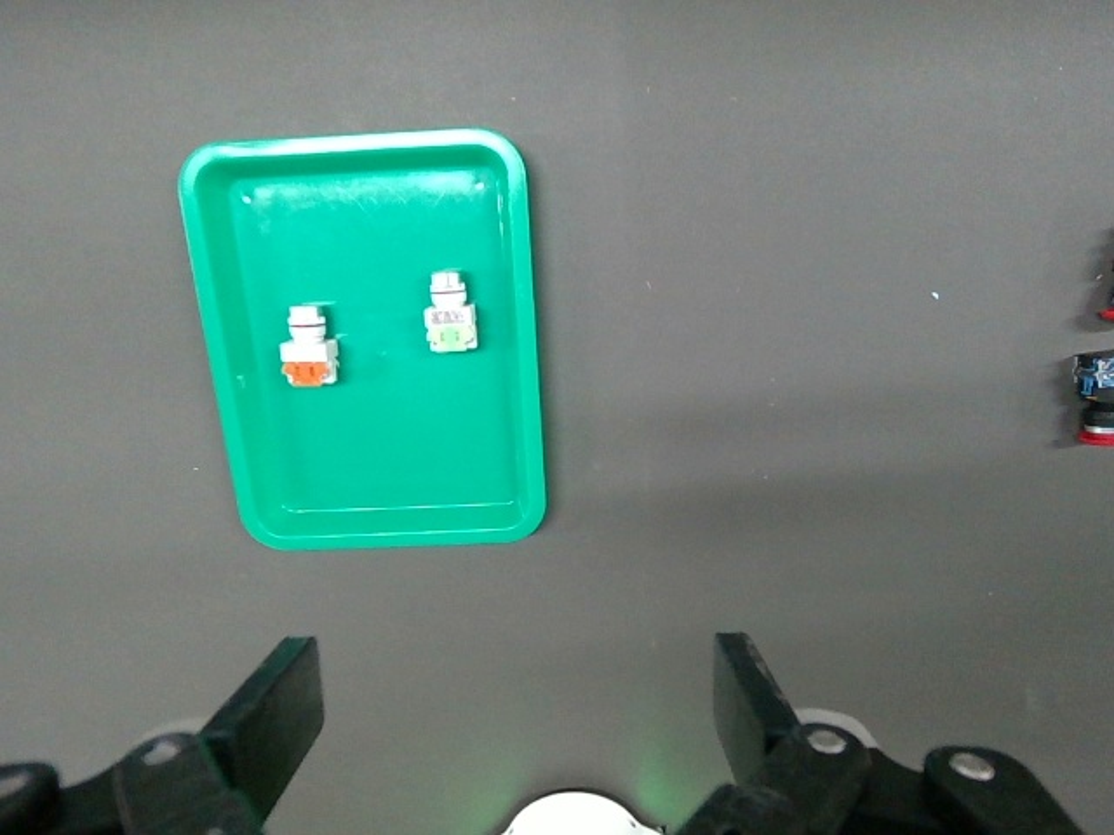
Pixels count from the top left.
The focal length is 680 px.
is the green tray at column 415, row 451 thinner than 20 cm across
No
